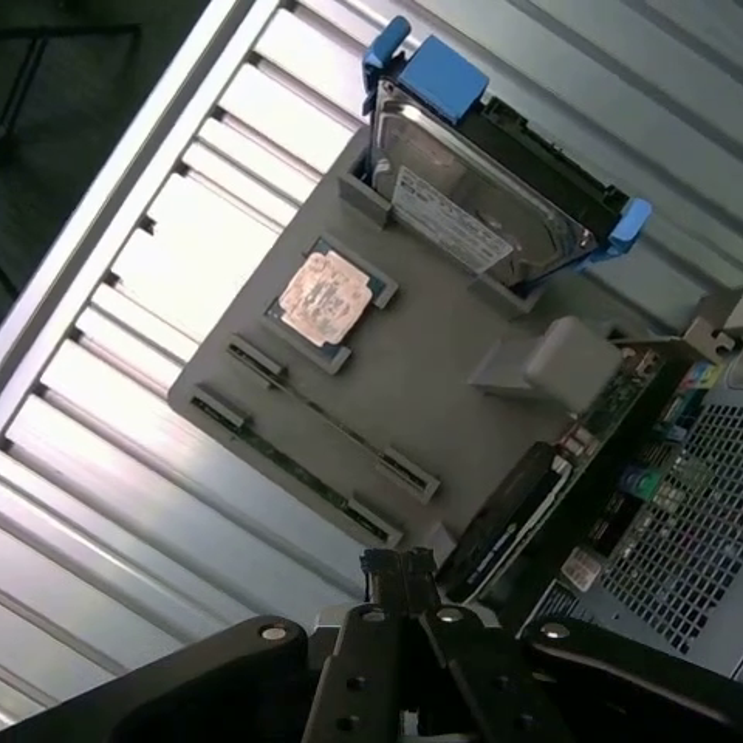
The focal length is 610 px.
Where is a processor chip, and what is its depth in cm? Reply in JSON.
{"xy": [328, 294], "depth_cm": 35.0}
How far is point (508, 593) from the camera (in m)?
0.370
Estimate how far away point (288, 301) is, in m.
0.349
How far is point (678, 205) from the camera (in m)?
0.377
